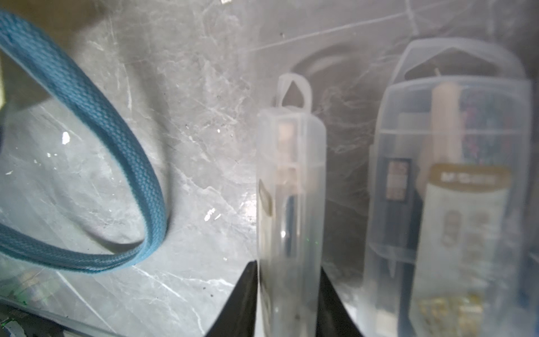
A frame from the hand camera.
gripper has to go left to reach the blue strap seen at (117, 152)? True or false?
Answer:
true
Tool tip moves 6 cm along its heading. Still short of the blue strap seen at (117, 152) afterwards? True or false?
Answer:
false
